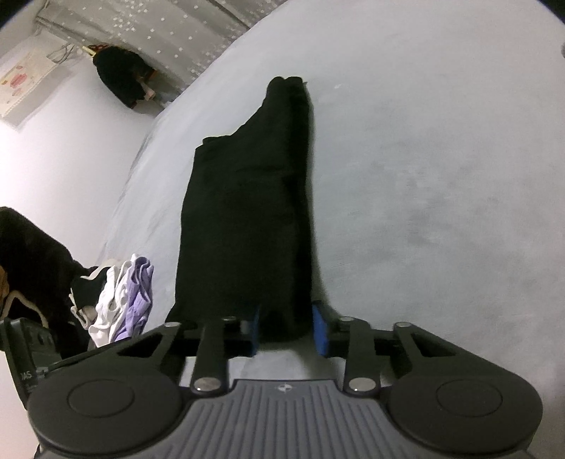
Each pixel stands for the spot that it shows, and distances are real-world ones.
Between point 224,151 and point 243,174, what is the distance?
96 mm

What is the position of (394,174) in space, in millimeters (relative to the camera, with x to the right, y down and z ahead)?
(73, -47, 161)

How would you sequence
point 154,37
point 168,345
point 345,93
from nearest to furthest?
point 168,345
point 345,93
point 154,37

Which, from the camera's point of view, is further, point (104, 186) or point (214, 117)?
point (104, 186)

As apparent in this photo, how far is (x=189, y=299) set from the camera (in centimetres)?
21.0

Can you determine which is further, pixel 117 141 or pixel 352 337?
pixel 117 141

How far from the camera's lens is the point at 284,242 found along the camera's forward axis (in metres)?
0.172

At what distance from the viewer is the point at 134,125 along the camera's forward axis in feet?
6.922

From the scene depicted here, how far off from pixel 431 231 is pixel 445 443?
0.120m

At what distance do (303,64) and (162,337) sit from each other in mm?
412

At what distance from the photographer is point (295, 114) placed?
24.4 cm

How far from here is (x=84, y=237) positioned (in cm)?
155.9

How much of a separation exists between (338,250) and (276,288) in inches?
1.91

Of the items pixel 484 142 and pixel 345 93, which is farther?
pixel 345 93

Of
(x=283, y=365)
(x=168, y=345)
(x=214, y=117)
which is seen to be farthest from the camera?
(x=214, y=117)

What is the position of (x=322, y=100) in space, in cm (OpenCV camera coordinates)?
(4.2, -15.9, 25.6)

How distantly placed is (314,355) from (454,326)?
8.3 cm

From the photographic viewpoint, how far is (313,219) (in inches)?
7.75

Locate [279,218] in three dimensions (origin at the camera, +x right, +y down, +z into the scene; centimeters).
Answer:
(-0.4, -1.9, 18.4)

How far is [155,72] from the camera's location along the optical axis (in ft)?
6.614

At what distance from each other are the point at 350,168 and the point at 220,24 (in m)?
2.520

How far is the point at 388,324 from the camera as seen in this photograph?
0.423ft

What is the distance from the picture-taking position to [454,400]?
0.145ft
